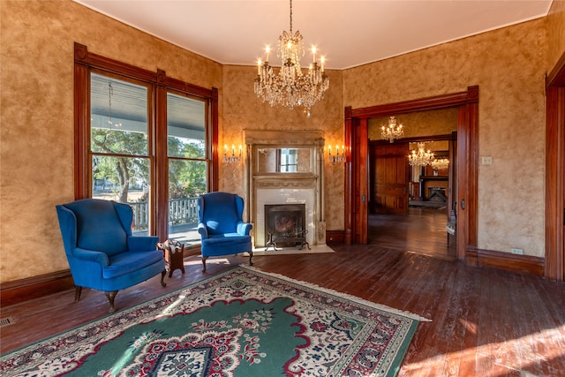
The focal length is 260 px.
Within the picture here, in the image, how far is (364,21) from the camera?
383 cm

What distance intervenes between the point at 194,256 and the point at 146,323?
2.31 metres

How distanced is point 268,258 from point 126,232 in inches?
88.8

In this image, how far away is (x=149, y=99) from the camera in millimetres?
4297

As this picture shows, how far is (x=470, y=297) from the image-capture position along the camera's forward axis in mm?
3002

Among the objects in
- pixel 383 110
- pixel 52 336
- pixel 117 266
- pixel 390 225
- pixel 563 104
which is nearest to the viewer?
pixel 52 336

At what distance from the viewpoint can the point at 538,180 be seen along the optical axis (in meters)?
3.75

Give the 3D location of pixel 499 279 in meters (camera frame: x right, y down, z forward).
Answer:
(2.95, 1.24, 3.57)

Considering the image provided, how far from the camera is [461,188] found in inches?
172

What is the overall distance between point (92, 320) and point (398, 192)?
32.2ft

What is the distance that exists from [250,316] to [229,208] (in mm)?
2340

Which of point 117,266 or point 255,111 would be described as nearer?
point 117,266

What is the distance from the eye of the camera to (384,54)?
4895 millimetres

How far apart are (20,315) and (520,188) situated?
21.1ft

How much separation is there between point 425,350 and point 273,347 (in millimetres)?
1208

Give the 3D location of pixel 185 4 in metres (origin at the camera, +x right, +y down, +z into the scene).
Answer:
(-1.28, -2.43, 3.47)

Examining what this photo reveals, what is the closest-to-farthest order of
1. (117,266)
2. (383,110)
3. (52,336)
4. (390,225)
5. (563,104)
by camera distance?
(52,336) < (117,266) < (563,104) < (383,110) < (390,225)

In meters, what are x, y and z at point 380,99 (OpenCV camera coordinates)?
(1.91, -1.75, 5.15)

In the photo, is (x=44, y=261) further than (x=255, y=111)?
No

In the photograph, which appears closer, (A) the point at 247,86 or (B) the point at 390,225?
(A) the point at 247,86

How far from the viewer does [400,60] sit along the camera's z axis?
16.0ft

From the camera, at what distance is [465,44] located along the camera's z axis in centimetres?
425

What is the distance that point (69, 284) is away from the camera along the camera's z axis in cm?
337
